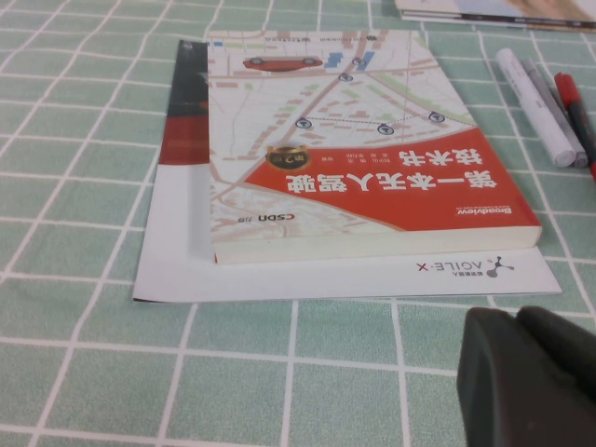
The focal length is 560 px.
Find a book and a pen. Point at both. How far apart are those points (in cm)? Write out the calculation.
Book: at (350, 153), depth ≈ 36.9 cm
Pen: at (568, 90), depth ≈ 43.3 cm
Offset in the image plane ≈ 17.9 cm
Depth offset = 43.3 - 36.9 = 6.4 cm
Straight-line distance = sqrt(offset in the image plane^2 + depth offset^2) = sqrt(17.9^2 + 6.4^2) = 19.0 cm
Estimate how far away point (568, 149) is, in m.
0.372
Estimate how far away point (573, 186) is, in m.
0.361
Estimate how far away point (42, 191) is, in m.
0.366
